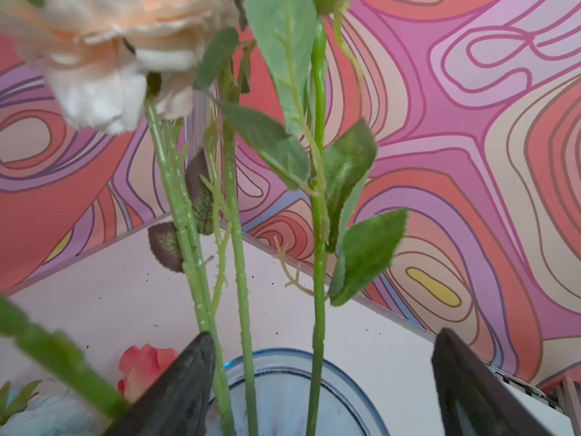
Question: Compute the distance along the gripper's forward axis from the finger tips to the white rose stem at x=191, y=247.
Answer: 38 mm

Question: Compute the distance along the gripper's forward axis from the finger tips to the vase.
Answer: 15 mm

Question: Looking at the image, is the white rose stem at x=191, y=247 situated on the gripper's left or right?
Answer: left

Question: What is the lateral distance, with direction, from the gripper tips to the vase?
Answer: 14 mm right

